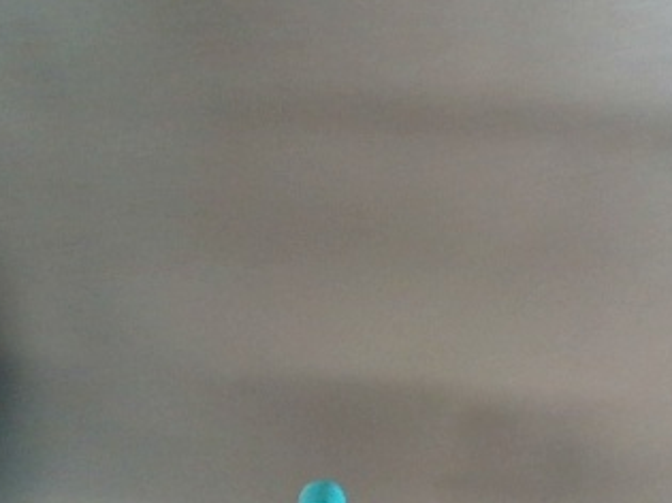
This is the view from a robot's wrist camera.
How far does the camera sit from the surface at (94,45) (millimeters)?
175 millimeters.
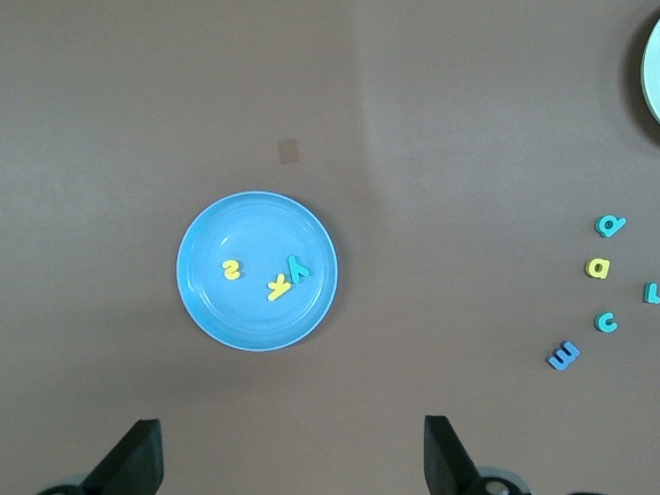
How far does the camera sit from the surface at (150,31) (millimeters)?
544 millimeters.
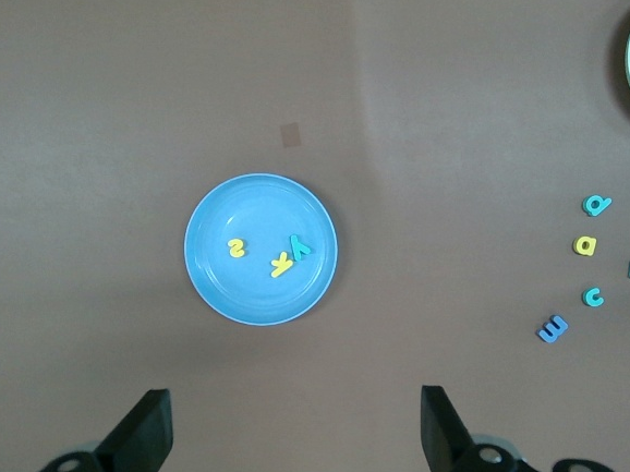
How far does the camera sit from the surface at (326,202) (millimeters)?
563 millimeters.
